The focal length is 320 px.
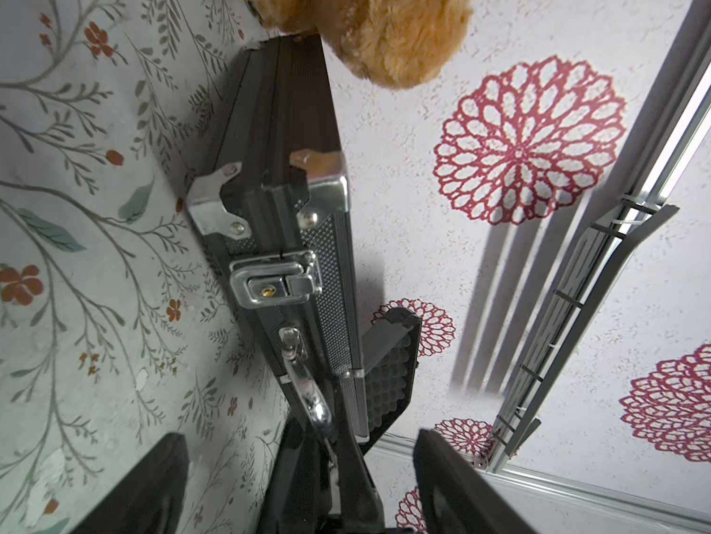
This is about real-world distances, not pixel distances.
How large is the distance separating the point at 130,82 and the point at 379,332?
0.431 metres

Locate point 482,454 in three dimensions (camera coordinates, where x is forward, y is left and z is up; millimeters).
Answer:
(961, -351, -496)

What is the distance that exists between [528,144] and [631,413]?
0.605 m

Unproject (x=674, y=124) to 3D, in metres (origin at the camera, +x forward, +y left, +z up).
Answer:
(0.390, -0.332, 0.141)

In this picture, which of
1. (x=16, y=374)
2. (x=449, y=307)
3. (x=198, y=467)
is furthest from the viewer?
(x=449, y=307)

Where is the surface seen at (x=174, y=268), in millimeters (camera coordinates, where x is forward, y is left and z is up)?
(181, 111, -1)

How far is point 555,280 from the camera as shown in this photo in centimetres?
55.8

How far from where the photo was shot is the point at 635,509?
91.3 cm

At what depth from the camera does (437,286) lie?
0.610m

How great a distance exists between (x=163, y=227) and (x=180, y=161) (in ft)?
0.130

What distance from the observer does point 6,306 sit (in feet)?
0.319

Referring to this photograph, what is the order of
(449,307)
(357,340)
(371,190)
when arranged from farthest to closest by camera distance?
(449,307)
(371,190)
(357,340)

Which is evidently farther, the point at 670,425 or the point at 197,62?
the point at 670,425

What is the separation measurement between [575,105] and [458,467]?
44.9 cm

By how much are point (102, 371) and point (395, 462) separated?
991mm

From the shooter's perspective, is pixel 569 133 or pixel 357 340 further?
pixel 569 133

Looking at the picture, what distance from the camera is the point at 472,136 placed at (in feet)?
1.452

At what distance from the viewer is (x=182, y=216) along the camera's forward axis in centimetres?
18.4

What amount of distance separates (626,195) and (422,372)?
0.495 meters

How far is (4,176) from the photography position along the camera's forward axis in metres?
0.094

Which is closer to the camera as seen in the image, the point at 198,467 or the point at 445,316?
the point at 198,467

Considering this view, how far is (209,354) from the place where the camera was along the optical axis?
22.4 centimetres

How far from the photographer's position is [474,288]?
59.7 cm
